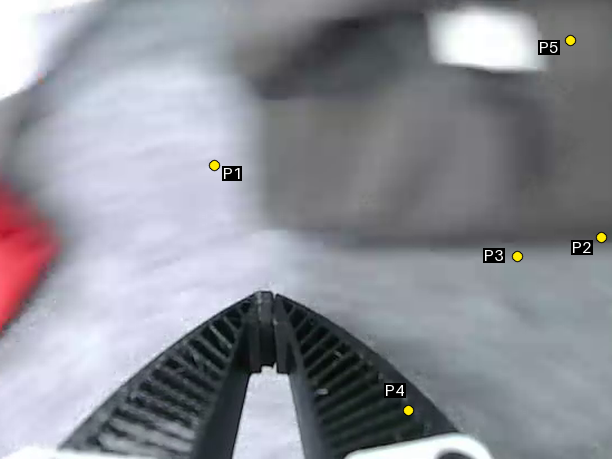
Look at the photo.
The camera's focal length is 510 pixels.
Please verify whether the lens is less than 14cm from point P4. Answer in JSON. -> {"value": true}
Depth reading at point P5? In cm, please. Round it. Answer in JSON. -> {"value_cm": 13}
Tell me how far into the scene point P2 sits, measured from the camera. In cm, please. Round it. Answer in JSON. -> {"value_cm": 13}
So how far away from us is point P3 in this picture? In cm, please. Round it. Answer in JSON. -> {"value_cm": 13}
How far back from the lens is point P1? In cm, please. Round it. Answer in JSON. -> {"value_cm": 16}
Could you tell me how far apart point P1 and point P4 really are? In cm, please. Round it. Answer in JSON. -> {"value_cm": 10}
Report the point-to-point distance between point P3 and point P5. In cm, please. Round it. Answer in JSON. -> {"value_cm": 6}
